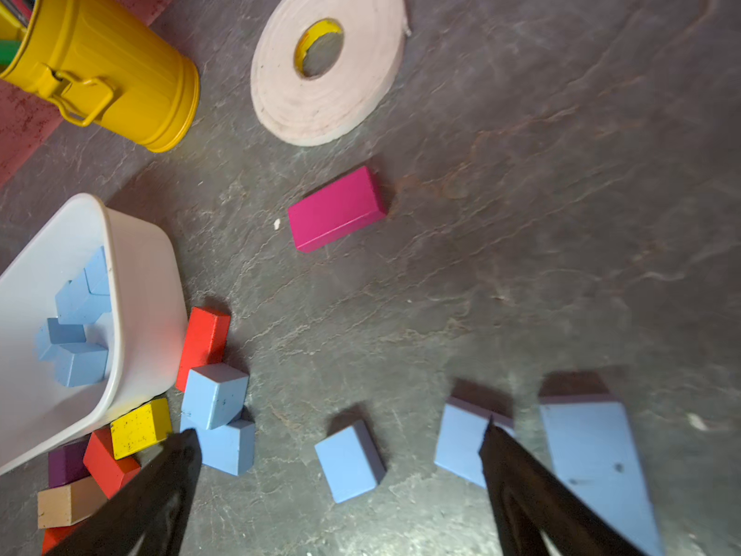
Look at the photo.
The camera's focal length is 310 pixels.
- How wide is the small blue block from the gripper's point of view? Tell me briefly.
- Approximately 3.3 centimeters.
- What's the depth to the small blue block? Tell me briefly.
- Around 17.1 centimeters.
